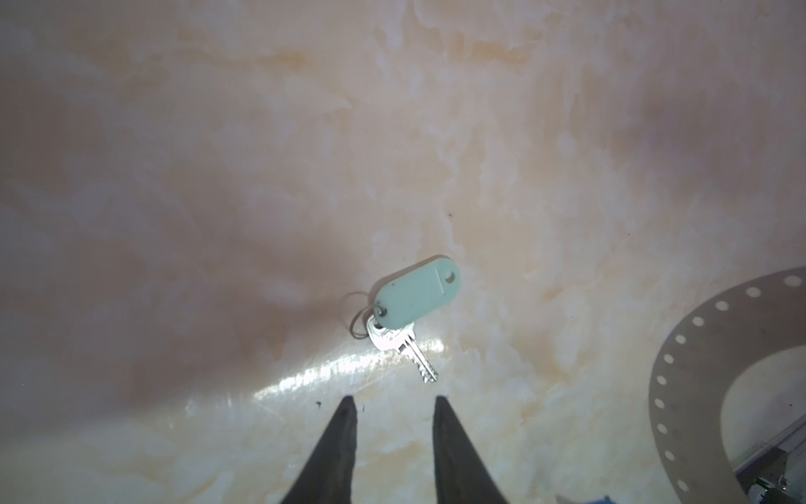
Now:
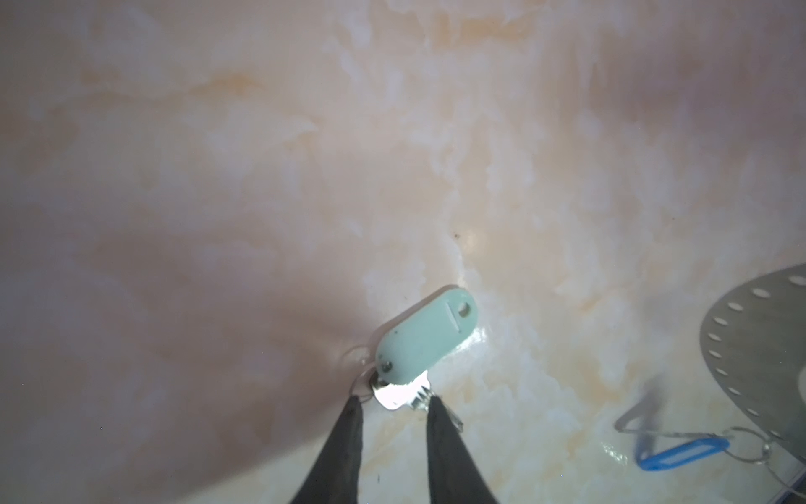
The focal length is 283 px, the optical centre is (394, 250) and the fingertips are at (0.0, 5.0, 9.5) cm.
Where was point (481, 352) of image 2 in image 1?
[459, 316]
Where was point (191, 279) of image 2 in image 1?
[236, 210]
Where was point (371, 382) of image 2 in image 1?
[367, 323]
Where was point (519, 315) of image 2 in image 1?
[493, 291]
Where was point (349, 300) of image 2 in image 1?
[358, 252]
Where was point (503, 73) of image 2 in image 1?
[502, 89]
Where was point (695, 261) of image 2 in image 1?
[644, 274]
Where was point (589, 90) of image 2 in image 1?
[570, 115]
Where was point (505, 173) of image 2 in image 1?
[495, 170]
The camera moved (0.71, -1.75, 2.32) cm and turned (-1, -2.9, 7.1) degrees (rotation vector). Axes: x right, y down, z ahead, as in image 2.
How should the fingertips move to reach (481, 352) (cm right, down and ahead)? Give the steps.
Same point in image 1: (459, 316)
Lens distortion: small
Corrected for the turn = (459, 316) rotated by (1, 2.9, -7.1) degrees = (481, 302)
Disparity in y = 302 - 352 = -50 px
Pixels from centre = 302 - 250 = 52 px
Depth = (focal length × move down - pixels from centre × move ahead) / disparity = (283 × (-1.75) - 52 × 2.32) / (-50) = (-495.25 - 120.64) / (-50) = -615.89 / (-50) = 12.3 cm
Right of the camera ≈ 3.8 cm
Down from the camera ≈ 4.1 cm
Offset = (right, down, depth) - fingertips = (3.8, 4.1, 12.3) - (0.0, 5.0, 9.5) = (3.8, -0.9, 2.8) cm
If I closed now, would that point be between the fingertips? no
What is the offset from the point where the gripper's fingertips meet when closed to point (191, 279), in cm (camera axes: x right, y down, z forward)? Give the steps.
Same point in image 1: (236, 210)
Lens distortion: small
Corrected for the turn = (236, 210) rotated by (1, 2.9, -7.1) degrees = (250, 225)
Disparity in x = 250 - 191 = 59 px
Pixels from centre = 250 - 394 = -144 px
Depth = (focal length × move right - pixels from centre × move ahead) / disparity = (283 × 0.71 - (-144) × 2.32) / 59 = (200.93 - (-334.08)) / 59 = 535.01 / 59 = 9.1 cm
Right of the camera = (x - centre x) × depth / focal length = (191 - 394) × 9.1 / 283 = -6.5 cm
Down from the camera = (y - centre y) × depth / focal length = (279 - 250) × 9.1 / 283 = 0.9 cm
Offset = (right, down, depth) - fingertips = (-6.5, 0.9, 9.1) - (0.0, 5.0, 9.5) = (-6.5, -4.1, -0.4) cm
If I closed now, would that point be between the fingertips? no
